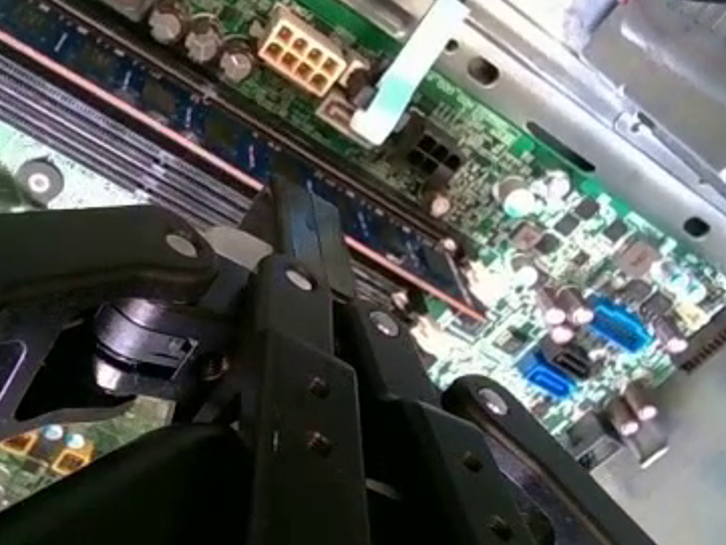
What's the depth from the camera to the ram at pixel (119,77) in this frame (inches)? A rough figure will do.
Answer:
6
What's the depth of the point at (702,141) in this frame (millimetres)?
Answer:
164
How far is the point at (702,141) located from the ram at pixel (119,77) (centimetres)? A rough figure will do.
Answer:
12
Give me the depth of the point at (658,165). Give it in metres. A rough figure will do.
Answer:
0.24
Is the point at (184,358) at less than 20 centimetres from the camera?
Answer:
Yes
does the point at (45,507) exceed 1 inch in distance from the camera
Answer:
Yes
